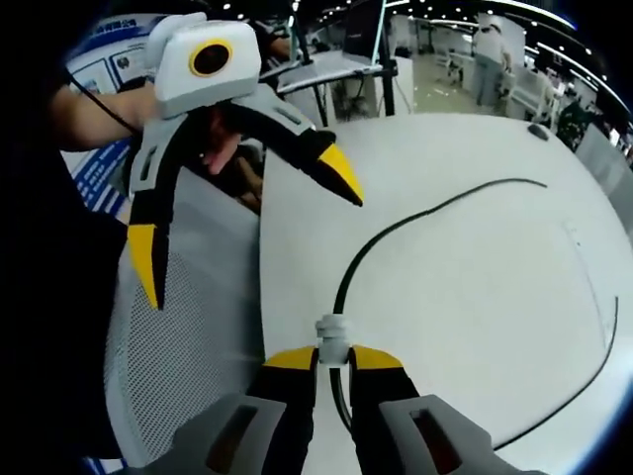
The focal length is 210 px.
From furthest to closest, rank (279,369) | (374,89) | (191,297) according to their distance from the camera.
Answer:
(374,89) > (191,297) > (279,369)

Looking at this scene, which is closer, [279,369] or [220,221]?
[279,369]

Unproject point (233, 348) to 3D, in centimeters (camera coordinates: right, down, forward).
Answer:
(-11.9, 13.3, 22.8)

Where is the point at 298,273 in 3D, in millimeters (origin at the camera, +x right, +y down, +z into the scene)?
(-37, 36, 273)

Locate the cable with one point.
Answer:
(386, 232)

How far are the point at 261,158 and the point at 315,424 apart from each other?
0.923 meters

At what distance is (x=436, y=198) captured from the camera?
299 millimetres

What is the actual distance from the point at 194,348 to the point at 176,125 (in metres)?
0.234

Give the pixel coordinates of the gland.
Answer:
[335, 335]

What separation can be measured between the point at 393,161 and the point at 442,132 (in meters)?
0.210

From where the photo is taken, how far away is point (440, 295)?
0.723ft

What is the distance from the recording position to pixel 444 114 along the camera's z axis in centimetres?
46.2

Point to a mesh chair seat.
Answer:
(199,337)

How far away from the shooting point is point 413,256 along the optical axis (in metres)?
0.255

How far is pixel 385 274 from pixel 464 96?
406.0cm

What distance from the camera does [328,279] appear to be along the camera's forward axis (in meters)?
0.261

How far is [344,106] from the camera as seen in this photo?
2.061 meters

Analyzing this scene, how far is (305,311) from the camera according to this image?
24.3 cm

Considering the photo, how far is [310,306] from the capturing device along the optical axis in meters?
0.246

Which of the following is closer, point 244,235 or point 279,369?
point 279,369
